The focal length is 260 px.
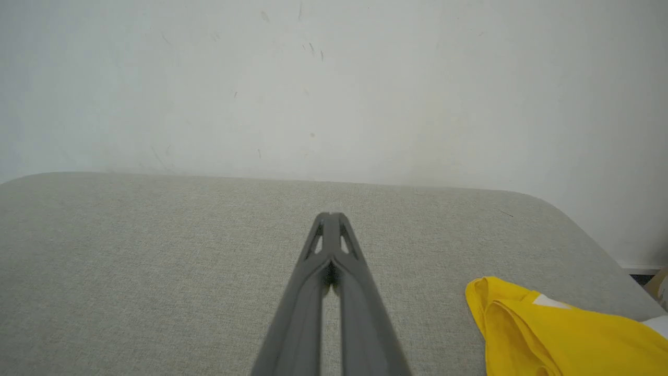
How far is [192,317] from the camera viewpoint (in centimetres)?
22.4

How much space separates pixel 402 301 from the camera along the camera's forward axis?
24.3 centimetres

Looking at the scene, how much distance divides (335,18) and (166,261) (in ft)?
1.467

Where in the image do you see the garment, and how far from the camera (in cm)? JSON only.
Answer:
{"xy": [553, 334], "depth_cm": 18.1}

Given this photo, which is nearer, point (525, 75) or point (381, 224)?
point (381, 224)

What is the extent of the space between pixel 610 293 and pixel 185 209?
0.520m

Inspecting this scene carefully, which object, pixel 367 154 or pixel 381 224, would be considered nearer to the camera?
pixel 381 224

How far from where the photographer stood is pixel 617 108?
0.460 metres

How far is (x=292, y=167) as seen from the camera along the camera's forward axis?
61.7 centimetres

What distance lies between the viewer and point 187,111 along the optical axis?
1.867ft

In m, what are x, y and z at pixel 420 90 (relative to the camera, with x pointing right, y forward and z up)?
(0.168, 0.489, 0.185)

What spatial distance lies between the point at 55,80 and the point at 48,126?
157 millimetres

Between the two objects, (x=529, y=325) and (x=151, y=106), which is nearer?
(x=529, y=325)

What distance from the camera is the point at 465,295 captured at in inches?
9.84

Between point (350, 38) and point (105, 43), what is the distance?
1.632ft

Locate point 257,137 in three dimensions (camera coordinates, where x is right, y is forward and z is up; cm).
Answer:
(-17.2, 58.4, 11.4)

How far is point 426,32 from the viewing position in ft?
1.432

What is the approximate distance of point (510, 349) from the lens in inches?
7.74
